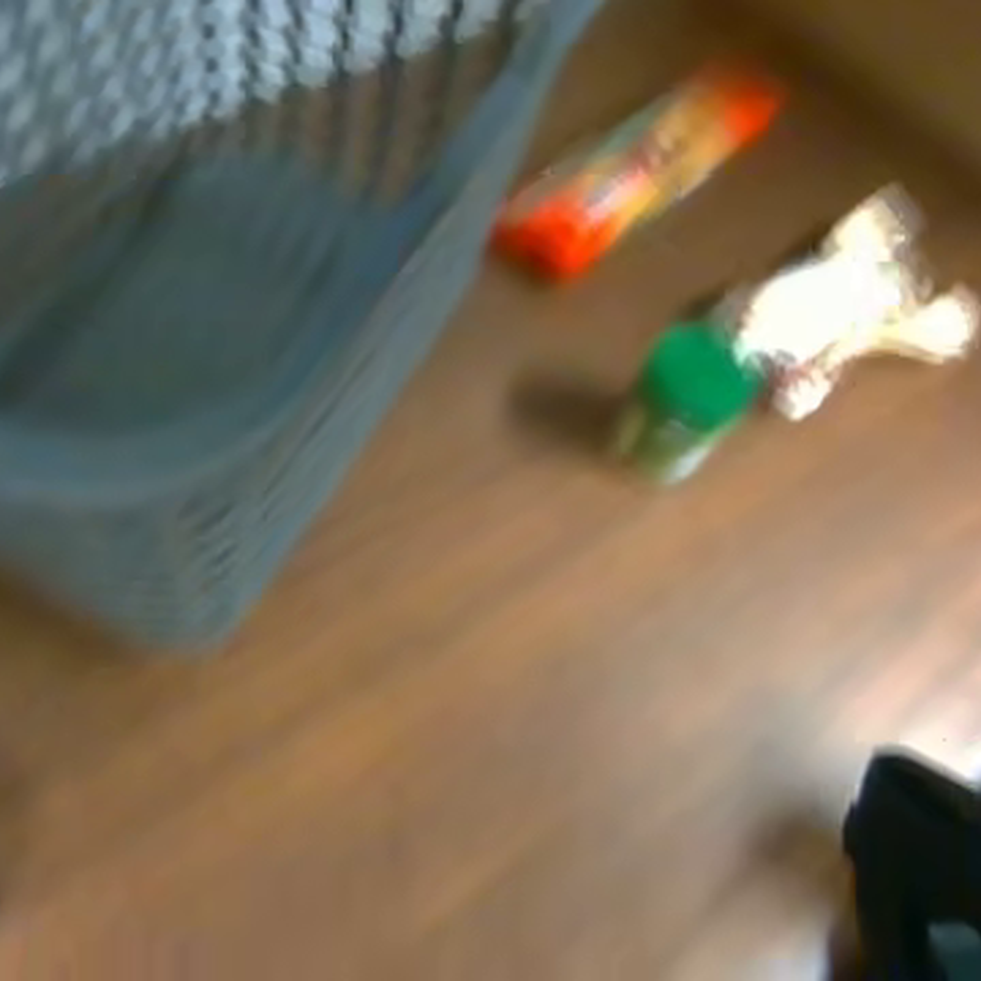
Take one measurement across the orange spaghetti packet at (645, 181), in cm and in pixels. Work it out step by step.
True size ≈ 7.3 cm
Edge pixels: (612, 135), (665, 208)
Size in the image = sqrt((665 - 612)^2 + (208 - 135)^2) = 90 px
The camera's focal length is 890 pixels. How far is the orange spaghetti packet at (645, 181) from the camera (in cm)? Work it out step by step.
Distance = focal length * true size / size in the image = 890 * 7.3 / 90 = 72.2 cm
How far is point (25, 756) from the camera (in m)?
0.454
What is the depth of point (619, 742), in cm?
49.7
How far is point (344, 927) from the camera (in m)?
0.433
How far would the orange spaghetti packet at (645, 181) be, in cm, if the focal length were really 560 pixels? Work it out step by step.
Distance = focal length * true size / size in the image = 560 * 7.3 / 90 = 45.4 cm
